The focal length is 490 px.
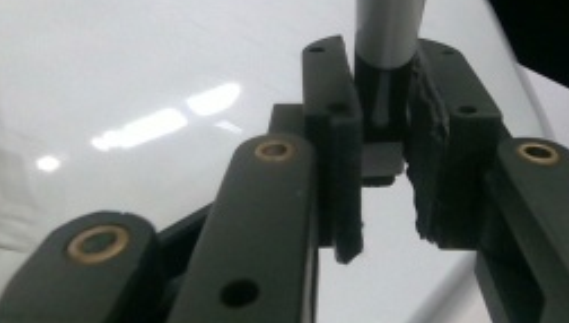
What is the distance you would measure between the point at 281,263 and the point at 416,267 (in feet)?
0.666

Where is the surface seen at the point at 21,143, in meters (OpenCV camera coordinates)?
(-0.083, -0.006, 0.167)

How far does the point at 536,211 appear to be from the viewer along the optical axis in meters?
0.064

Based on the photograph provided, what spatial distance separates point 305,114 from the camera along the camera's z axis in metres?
0.087

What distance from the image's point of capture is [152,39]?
0.200 metres

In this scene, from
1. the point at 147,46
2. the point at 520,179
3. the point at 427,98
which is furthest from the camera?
the point at 147,46

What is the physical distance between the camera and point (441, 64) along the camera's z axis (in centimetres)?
9.6

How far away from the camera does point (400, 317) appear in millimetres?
233

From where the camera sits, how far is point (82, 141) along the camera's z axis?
177mm

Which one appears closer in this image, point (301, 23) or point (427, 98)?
point (427, 98)

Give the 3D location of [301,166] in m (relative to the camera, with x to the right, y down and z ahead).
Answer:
(0.003, 0.001, 0.076)

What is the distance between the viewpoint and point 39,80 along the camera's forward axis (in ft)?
0.571

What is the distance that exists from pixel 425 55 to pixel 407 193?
164mm

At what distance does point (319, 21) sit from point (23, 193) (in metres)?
0.155

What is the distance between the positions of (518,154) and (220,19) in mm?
169

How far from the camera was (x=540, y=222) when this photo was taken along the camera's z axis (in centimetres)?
6.2

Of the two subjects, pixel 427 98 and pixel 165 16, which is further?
pixel 165 16

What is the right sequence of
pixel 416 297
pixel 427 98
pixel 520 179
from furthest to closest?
pixel 416 297, pixel 427 98, pixel 520 179

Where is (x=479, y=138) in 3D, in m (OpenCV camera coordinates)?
(0.034, -0.004, 0.081)

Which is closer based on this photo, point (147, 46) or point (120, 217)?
point (120, 217)

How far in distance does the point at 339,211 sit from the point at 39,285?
1.90 inches

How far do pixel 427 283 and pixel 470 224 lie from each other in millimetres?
170

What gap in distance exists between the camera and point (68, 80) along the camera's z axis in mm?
179
